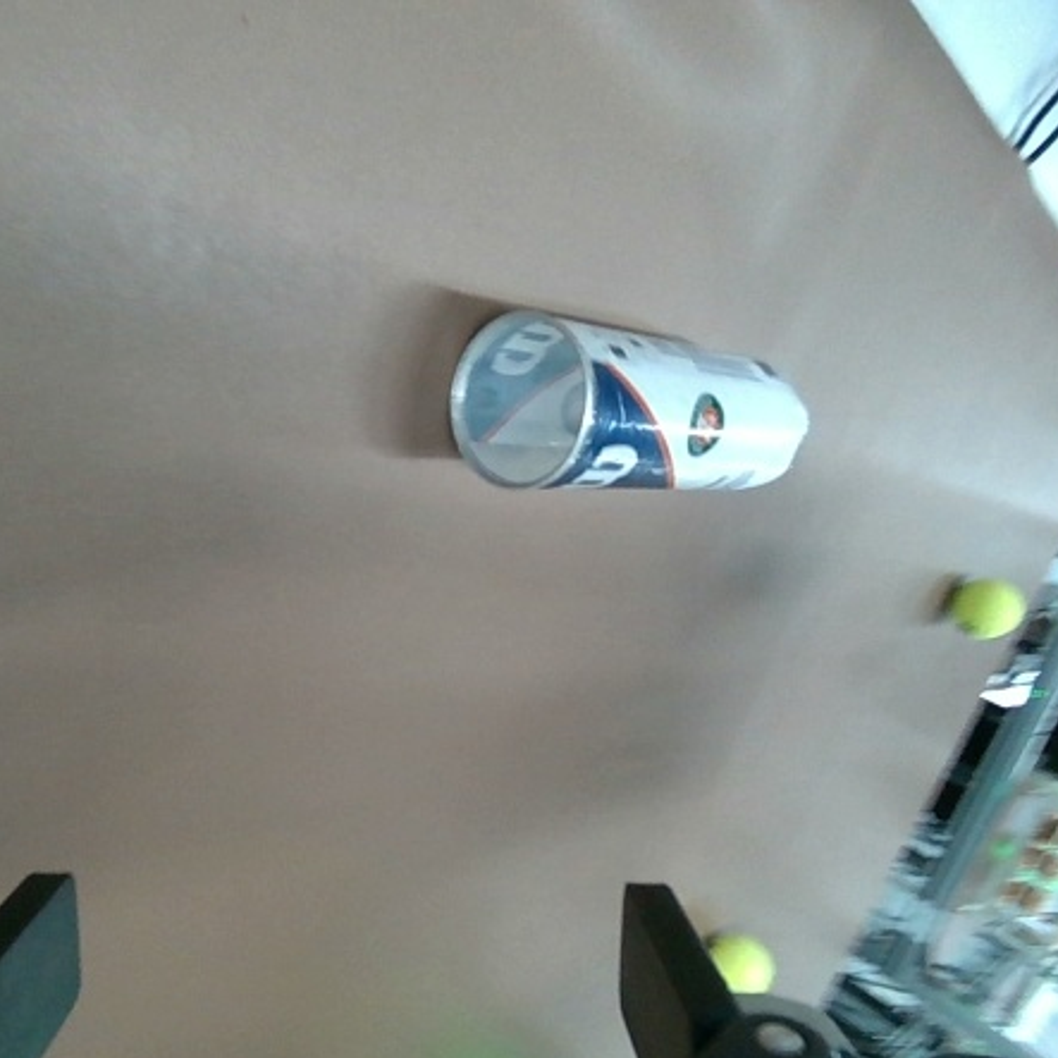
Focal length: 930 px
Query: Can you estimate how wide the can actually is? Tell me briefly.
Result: The real-world width of the can is close to 7.4 cm.
